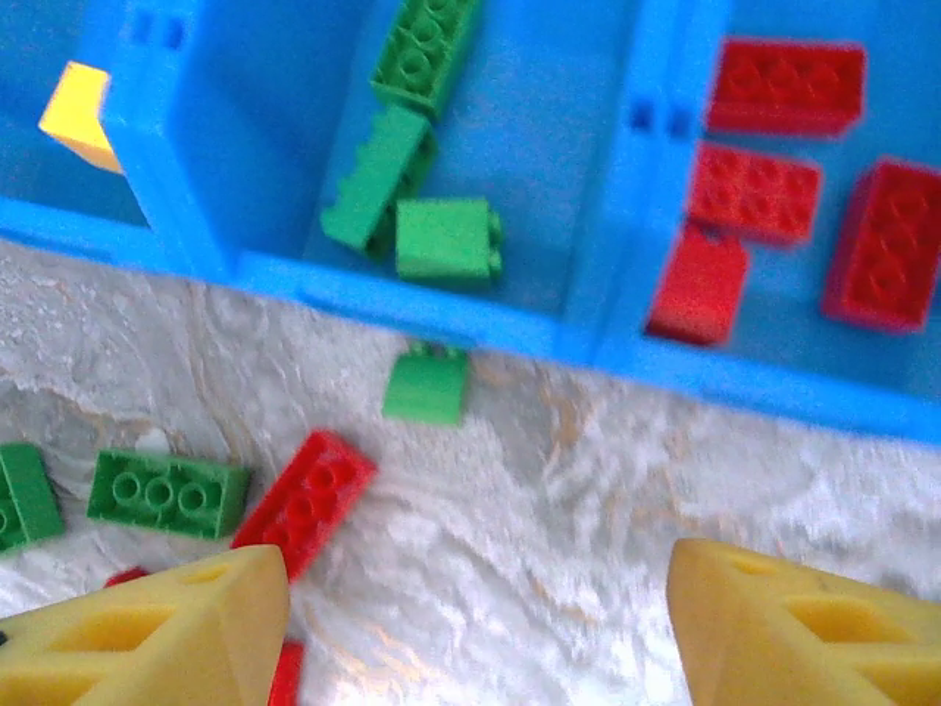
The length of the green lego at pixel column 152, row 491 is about 0.067 m.
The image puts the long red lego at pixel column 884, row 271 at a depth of 0.231 m.
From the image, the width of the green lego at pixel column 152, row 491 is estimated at 0.032 m.
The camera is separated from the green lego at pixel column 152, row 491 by 0.255 m.
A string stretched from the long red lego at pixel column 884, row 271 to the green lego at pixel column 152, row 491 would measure 0.326 m.
